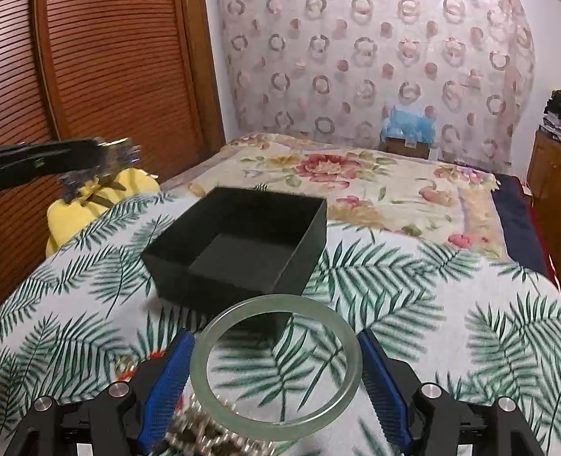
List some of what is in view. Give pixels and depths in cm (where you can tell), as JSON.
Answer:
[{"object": "floral bed", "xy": [368, 182], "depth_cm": 104.7}, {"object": "leaf-print cloth", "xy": [436, 320], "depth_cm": 20.3}, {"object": "pale green jade bangle", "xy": [276, 366]}, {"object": "black box", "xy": [240, 238], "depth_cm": 32.0}, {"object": "slatted wardrobe", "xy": [93, 68], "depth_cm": 72.4}, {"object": "bracelet", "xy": [198, 361]}]

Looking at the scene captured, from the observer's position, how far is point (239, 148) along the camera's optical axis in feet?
4.467

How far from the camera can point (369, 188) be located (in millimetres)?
1004

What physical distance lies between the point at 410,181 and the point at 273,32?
1.562 meters

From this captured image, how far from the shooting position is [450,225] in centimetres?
77.3

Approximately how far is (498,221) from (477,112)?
3.820 feet

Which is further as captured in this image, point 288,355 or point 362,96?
point 362,96

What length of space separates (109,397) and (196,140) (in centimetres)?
142.8

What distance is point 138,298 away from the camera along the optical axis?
25.5 centimetres

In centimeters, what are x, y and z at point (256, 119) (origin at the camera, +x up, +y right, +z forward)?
(90.7, -19.0, 222.0)

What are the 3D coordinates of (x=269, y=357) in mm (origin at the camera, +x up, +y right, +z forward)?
(-96, -8, 193)

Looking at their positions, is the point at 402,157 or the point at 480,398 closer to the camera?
the point at 480,398

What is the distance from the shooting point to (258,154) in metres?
1.299

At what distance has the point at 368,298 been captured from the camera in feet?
0.757

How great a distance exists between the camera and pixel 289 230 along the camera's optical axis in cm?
29.4

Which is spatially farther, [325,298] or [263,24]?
[263,24]

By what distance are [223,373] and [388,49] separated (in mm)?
2056

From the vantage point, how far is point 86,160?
0.130m
